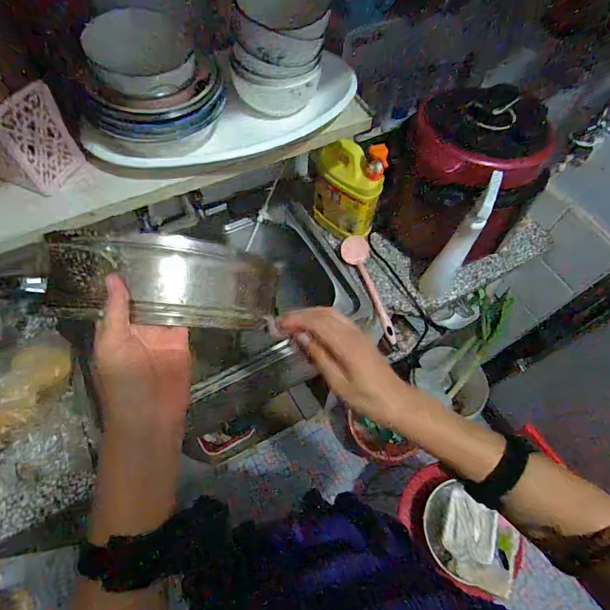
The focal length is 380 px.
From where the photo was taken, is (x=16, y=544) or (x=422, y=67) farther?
(x=422, y=67)

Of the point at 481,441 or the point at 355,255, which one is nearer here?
the point at 481,441

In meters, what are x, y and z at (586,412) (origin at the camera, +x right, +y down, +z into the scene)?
(0.740, 0.282, 0.990)

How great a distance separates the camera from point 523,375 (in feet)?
3.770

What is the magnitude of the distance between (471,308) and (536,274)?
18.6cm

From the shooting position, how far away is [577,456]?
1.028m

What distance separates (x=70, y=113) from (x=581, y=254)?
999mm

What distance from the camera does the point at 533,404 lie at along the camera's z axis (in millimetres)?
1145

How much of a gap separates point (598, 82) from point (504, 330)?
2.196ft

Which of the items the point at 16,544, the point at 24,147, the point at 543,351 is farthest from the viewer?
the point at 543,351

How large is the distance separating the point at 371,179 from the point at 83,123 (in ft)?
1.532

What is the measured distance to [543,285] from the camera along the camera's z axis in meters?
0.974

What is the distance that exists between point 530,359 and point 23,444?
1223 mm

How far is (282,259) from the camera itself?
0.897 metres

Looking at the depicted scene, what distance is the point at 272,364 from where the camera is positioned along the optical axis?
15.56 inches

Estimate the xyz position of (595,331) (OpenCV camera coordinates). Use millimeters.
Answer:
(703, 65, 909)

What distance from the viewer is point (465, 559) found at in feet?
2.645

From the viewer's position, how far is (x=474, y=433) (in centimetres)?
39.9

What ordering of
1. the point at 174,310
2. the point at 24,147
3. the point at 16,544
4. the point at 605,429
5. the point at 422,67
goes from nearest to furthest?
the point at 174,310
the point at 24,147
the point at 16,544
the point at 422,67
the point at 605,429

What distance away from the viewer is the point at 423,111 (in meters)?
0.754

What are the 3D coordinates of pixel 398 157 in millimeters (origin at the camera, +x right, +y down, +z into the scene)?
(202, -320, 814)

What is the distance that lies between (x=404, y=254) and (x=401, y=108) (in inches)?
11.91

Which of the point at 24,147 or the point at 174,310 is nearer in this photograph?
the point at 174,310
